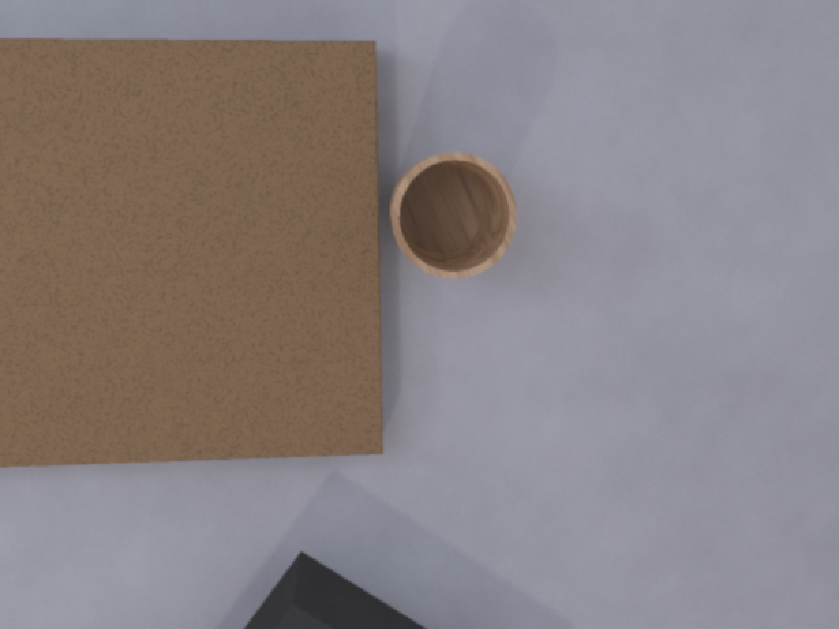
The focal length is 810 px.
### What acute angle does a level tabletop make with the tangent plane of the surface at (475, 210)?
1°

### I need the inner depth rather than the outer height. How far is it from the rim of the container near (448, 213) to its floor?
5.7 centimeters

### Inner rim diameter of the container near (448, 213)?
4.2 centimeters

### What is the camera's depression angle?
79°

